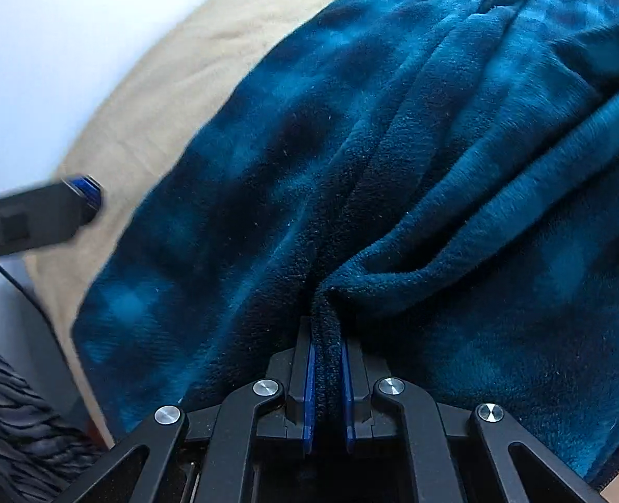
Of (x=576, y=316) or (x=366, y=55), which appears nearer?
(x=576, y=316)

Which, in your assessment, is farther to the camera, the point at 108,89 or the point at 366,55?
the point at 108,89

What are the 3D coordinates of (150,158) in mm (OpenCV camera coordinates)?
(-132, -76, 236)

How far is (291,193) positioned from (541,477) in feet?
0.449

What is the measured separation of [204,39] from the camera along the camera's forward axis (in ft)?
0.942

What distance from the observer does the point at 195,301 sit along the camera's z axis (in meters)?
0.147

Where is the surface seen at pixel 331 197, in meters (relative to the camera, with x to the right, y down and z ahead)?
(0.008, -0.020, 0.118)

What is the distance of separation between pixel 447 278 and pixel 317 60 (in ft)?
0.469

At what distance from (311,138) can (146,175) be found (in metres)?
0.158

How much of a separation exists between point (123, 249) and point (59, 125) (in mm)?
308

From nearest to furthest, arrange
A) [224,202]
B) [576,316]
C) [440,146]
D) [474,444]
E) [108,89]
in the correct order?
[474,444] < [576,316] < [440,146] < [224,202] < [108,89]

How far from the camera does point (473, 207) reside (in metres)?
0.099

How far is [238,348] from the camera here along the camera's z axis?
0.110m

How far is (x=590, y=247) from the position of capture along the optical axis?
0.085 meters

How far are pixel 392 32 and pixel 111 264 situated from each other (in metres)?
0.217

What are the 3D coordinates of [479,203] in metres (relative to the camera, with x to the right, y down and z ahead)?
(0.058, -0.016, 0.099)

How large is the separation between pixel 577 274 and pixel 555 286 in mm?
11

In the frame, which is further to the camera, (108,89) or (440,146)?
(108,89)

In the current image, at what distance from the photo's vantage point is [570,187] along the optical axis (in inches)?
3.50

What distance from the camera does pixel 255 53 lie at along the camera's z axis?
23.9 cm

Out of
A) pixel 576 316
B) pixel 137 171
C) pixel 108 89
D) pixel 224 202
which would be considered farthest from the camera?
pixel 108 89

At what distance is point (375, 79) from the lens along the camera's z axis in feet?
0.466

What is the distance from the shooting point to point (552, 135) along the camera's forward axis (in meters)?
0.091
